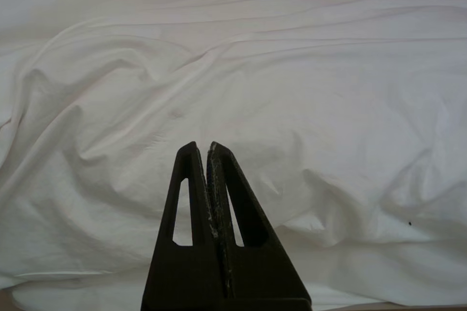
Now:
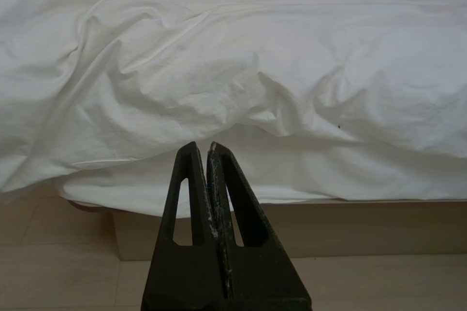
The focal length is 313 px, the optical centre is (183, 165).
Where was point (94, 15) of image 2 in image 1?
[37, 68]
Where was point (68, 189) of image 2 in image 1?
[20, 296]
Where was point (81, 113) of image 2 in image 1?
[27, 208]
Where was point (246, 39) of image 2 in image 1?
[277, 102]
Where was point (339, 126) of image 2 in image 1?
[410, 223]
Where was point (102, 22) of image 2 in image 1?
[52, 78]
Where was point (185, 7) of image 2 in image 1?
[183, 44]
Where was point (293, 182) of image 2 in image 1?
[333, 283]
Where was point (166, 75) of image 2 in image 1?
[152, 161]
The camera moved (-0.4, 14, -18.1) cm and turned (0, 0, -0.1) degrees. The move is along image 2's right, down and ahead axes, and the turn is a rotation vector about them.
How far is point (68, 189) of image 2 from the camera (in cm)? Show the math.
Match in image 1: (20, 296)
Lens distortion: small
Corrected for the turn = (20, 296) rotated by (0, 0, 0.1) degrees = (20, 296)
Shift in y = 296 - 189 = 107 px
Pixels from centre = 296 - 165 = 131 px
Depth = (focal length · move down - pixels from centre · move ahead) / shift = (313 · 14 - 131 · (-18.1)) / 107 = (4382 - (-2371.1)) / 107 = 6753.1 / 107 = 63.1 cm
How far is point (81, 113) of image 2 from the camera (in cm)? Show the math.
Match in image 1: (27, 208)
Lens distortion: small
Corrected for the turn = (27, 208) rotated by (0, 0, 0.1) degrees = (27, 208)
Shift in y = 208 - 113 = 95 px
Pixels from centre = 208 - 165 = 43 px
Depth = (focal length · move down - pixels from centre · move ahead) / shift = (313 · 14 - 43 · (-18.1)) / 95 = (4382 - (-778.3)) / 95 = 5160.3 / 95 = 54.3 cm
